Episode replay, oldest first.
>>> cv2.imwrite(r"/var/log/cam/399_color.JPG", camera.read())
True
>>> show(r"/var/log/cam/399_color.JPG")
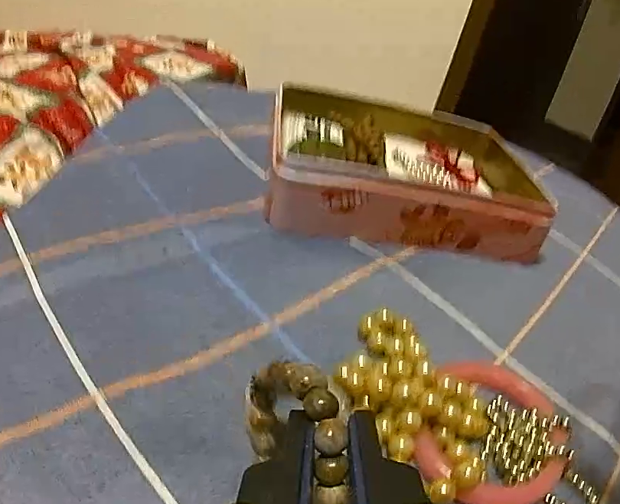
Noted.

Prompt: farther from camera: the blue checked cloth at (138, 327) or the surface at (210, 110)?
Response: The surface at (210, 110)

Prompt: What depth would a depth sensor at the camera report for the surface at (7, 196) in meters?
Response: 0.272m

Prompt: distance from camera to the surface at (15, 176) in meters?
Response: 0.289m

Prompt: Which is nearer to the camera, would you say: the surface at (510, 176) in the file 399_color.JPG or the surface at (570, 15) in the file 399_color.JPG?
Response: The surface at (510, 176) in the file 399_color.JPG

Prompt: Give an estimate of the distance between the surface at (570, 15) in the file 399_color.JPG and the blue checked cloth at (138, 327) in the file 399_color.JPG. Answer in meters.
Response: 3.327m

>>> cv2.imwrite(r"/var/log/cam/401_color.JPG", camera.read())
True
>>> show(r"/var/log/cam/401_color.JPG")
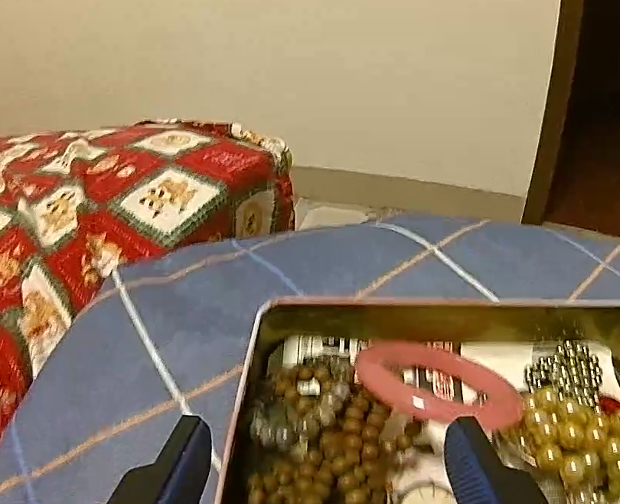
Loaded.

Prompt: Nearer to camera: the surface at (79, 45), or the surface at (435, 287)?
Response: The surface at (435, 287)

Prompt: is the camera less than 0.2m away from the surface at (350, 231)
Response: No

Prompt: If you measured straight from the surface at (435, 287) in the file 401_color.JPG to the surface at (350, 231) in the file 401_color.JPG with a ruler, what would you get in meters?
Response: 0.079m

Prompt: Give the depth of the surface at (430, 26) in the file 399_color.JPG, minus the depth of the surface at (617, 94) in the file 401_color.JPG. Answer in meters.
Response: -1.012m

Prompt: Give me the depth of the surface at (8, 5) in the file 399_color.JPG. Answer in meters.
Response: 1.335m

